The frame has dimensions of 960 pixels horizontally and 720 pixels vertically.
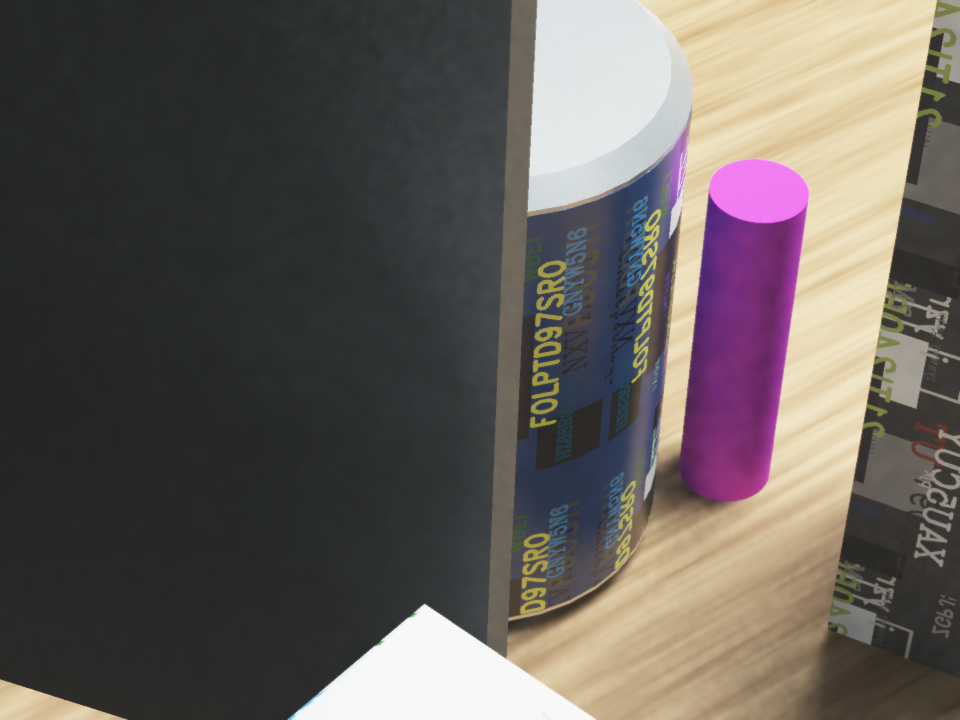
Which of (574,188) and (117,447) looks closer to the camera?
(117,447)

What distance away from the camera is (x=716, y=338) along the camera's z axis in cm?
50.1

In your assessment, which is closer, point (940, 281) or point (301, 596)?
point (301, 596)

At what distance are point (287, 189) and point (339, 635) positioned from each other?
0.230ft

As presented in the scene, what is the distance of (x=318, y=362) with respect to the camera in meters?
0.29

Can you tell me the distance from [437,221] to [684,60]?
0.644ft

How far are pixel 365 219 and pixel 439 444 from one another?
3.2cm

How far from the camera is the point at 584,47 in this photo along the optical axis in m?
0.46

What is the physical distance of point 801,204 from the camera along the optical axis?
48.2 cm

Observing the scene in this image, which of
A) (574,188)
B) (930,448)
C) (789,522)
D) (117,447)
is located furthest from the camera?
(789,522)

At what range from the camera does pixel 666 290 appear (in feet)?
1.55

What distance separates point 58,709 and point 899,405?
0.541 ft

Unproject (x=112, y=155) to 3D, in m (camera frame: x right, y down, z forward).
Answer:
(-0.040, -0.022, 0.282)

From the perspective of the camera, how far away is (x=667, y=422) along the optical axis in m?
0.55

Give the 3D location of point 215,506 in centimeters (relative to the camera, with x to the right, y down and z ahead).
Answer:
(-3.2, 1.8, 31.5)

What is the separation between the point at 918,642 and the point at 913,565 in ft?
0.07

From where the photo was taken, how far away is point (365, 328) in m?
0.28

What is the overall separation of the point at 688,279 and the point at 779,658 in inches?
4.33

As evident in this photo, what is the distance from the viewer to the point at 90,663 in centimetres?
34.5

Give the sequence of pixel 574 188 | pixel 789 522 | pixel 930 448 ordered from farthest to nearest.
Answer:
pixel 789 522, pixel 930 448, pixel 574 188

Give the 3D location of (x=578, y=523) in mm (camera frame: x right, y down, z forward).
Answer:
(18, 31, 488)

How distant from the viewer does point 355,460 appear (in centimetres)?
30.0
